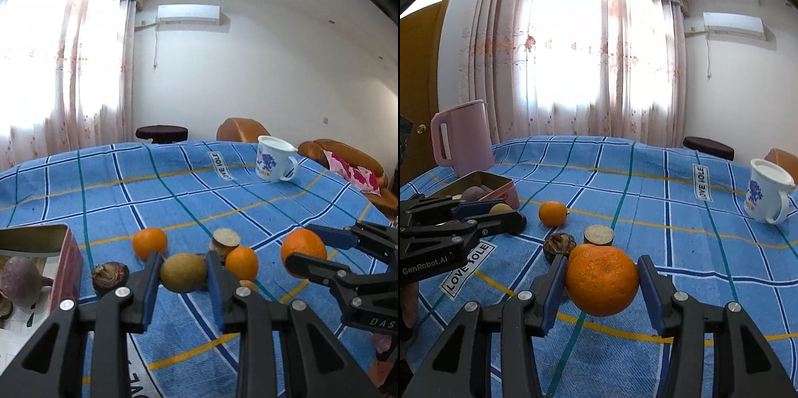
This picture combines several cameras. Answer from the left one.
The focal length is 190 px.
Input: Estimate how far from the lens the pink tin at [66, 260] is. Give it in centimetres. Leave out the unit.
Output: 13.0
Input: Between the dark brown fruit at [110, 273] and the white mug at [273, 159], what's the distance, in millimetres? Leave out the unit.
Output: 402
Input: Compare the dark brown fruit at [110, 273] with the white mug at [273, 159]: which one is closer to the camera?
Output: dark brown fruit
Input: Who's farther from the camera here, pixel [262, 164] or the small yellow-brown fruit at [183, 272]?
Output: pixel [262, 164]
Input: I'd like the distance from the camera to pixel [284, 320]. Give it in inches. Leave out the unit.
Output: 2.4
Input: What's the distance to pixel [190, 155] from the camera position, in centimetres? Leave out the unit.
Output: 42.0
